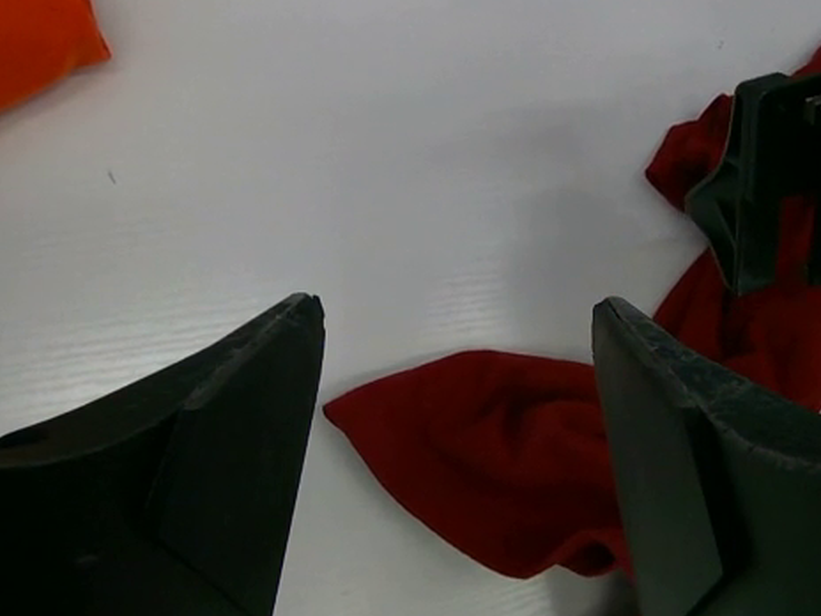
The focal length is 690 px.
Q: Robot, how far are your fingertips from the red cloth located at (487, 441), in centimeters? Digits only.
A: 20.0
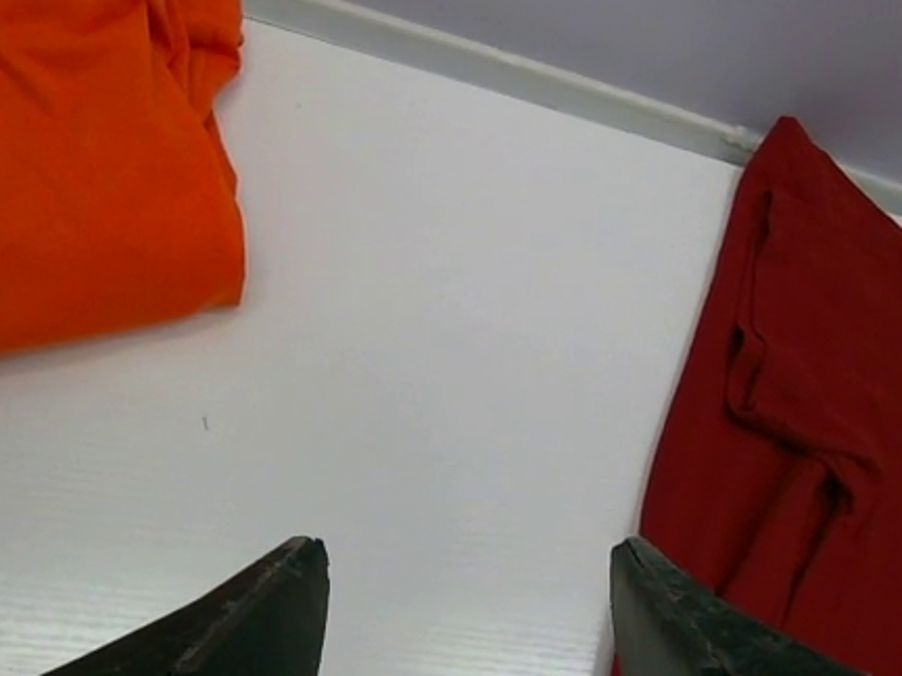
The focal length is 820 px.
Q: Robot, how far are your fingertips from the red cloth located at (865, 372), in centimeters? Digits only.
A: 44.5
